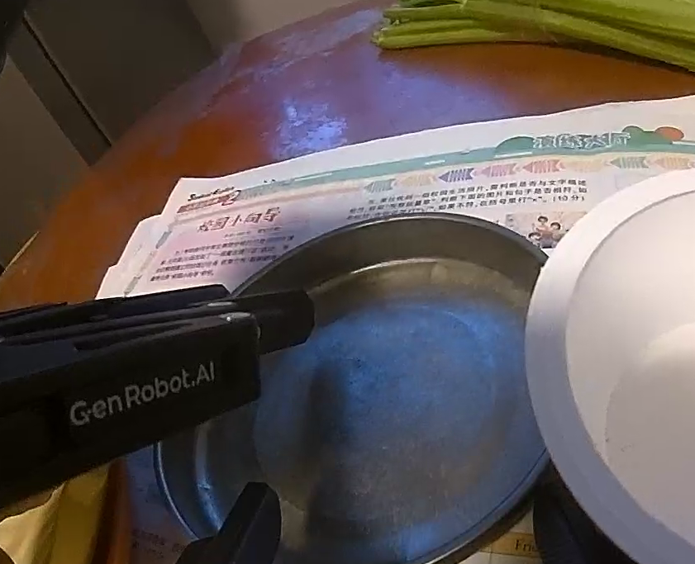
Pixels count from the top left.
Work out whether point (496,30) or point (116,154) is the more distant one.
Options: point (116,154) | point (496,30)
Answer: point (116,154)
Which is the more faraway one, point (251,263) or point (447,267)?
Options: point (447,267) | point (251,263)
Answer: point (251,263)
depth of point (619,422)
Options: 11 centimeters | 97 centimeters | 23 centimeters | 47 centimeters
Answer: 11 centimeters
Estimate how far from the lens point (674,77) is.
Options: 12 centimeters | 24 centimeters
Answer: 24 centimeters
What depth does the camera see point (615,20) at?
Options: 48 centimeters | 182 centimeters | 25 centimeters | 94 centimeters
Answer: 25 centimeters
Kindly provide the distance between point (615,20) and point (496,30).
Options: 10 centimeters | 5 centimeters | 20 centimeters
Answer: 10 centimeters
what's the real distance point (251,263) to point (674,77)
Options: 54 centimeters | 26 centimeters
Answer: 26 centimeters
